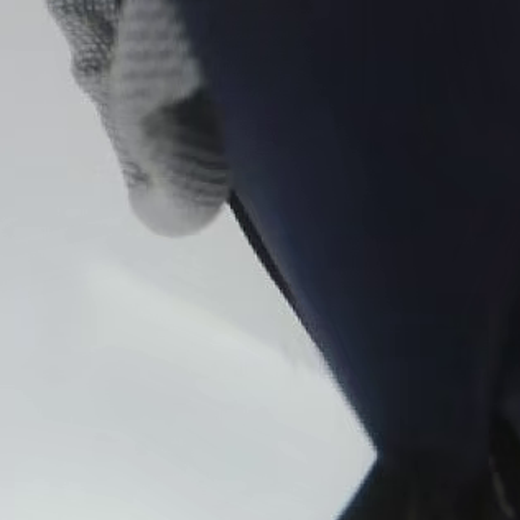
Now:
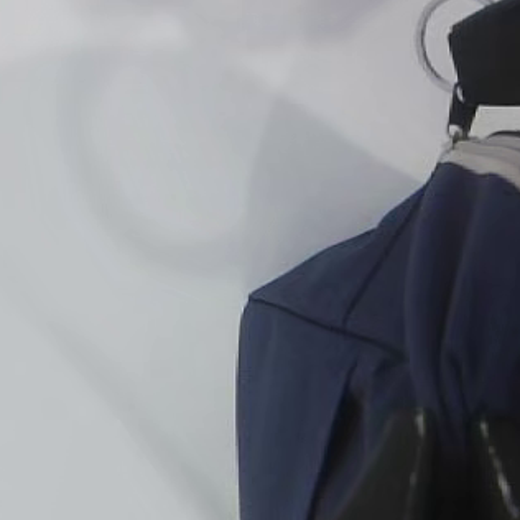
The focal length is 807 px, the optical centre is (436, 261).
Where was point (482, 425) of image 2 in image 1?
moved
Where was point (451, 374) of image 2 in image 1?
moved
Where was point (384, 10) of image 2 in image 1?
out of view
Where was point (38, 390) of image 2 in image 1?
[15, 56]
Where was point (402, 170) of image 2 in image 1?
out of view
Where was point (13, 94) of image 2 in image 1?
out of view
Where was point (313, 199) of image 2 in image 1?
out of view
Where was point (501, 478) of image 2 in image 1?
on the gripper
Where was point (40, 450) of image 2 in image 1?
[26, 118]
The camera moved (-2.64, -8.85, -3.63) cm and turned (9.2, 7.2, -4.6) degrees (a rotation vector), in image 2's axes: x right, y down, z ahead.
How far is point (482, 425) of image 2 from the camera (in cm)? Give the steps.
In image 1: it moved, so can't triangulate
Depth ≈ 11.1 cm
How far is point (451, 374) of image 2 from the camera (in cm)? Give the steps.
In image 1: it moved, so can't triangulate
Depth ≈ 11.3 cm
